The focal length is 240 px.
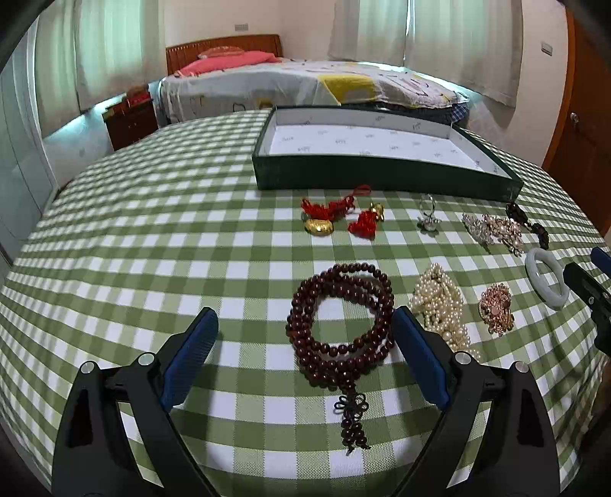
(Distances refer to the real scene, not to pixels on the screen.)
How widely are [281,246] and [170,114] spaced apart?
78.23 inches

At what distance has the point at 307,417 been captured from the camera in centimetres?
9.0

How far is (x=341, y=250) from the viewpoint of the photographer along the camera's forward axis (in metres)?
0.17

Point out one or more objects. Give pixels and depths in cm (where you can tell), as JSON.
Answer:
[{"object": "pearl necklace", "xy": [439, 302]}, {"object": "coiled dark red bead necklace", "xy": [339, 325]}, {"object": "rose-gold brooch", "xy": [496, 308], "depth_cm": 12.0}, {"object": "ring", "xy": [428, 218]}]

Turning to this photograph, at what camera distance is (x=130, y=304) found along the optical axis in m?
0.13

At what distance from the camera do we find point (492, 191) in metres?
0.21

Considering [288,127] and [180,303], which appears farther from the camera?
[288,127]

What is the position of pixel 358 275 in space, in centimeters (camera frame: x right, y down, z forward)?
(3.4, 1.8, 14.8)

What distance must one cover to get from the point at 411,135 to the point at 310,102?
30.7 cm

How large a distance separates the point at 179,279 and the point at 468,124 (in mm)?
1942

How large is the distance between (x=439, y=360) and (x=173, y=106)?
1987 millimetres

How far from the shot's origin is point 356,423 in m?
0.09

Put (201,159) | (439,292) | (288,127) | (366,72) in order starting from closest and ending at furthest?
(439,292), (201,159), (288,127), (366,72)

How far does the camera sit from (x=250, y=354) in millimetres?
113

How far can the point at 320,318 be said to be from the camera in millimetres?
129

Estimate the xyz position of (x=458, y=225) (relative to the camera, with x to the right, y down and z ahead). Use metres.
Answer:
(0.143, -0.020, 0.187)

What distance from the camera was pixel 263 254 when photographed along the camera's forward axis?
0.16 m

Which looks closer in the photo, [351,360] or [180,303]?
[351,360]
